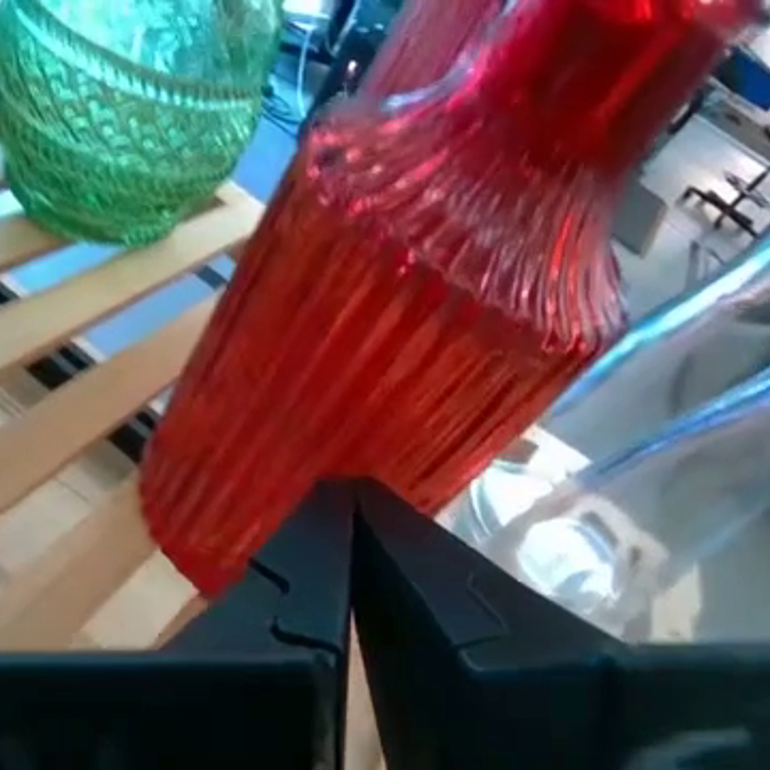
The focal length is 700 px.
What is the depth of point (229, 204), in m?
0.249
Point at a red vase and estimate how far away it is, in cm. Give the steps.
Pixel: (418, 311)
Opposite edges: (281, 187), (593, 357)
Size in pixels = √((593 − 281)² + (357 − 187)²) = 355 px
Actual size ≈ 4.9 cm
Distance = focal length × actual size / size in pixels = 700 × 4.9 / 355 = 9.7 cm
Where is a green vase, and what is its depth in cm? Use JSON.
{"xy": [129, 78], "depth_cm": 16.1}
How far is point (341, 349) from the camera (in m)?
0.099
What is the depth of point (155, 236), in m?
0.210
